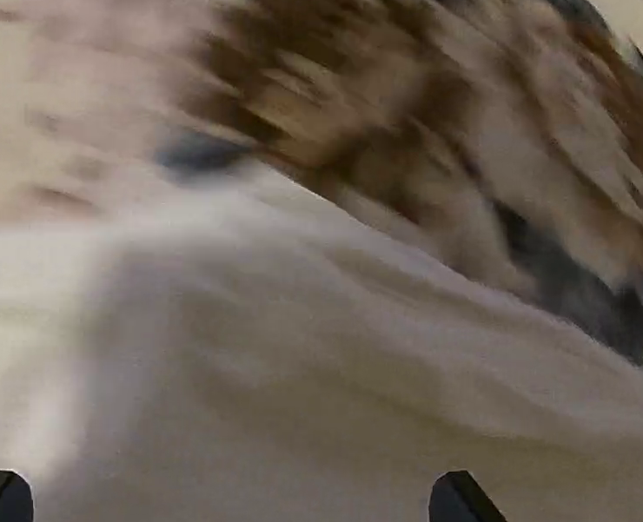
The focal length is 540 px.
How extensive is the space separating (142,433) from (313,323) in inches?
2.96

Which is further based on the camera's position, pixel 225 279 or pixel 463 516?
pixel 225 279

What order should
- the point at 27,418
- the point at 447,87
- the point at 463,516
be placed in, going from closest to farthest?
1. the point at 463,516
2. the point at 27,418
3. the point at 447,87

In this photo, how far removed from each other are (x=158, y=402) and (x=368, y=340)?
0.08 meters

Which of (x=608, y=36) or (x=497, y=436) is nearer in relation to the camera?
(x=497, y=436)

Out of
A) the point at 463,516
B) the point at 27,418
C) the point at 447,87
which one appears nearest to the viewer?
the point at 463,516

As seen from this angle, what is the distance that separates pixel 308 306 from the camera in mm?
202

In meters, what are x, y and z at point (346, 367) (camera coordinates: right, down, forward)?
(0.010, 0.040, 0.199)

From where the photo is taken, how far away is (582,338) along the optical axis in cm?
23.5

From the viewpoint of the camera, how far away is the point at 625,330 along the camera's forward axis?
245 millimetres

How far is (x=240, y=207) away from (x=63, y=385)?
9.5 cm

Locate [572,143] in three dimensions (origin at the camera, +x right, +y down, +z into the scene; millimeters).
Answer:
(141, -67, 269)

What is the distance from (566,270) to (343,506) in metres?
0.15

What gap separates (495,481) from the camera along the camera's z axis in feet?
0.67

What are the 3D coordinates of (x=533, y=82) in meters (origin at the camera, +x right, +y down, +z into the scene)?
(0.124, -0.103, 0.277)

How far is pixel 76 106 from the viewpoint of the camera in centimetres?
20.1

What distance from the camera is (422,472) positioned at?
7.73 inches

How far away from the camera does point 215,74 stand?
0.22 metres

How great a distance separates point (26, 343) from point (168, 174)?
86mm

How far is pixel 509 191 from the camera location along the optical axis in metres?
0.25

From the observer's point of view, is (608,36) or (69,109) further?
(608,36)

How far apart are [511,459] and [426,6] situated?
0.23 metres

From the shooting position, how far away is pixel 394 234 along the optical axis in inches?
8.71
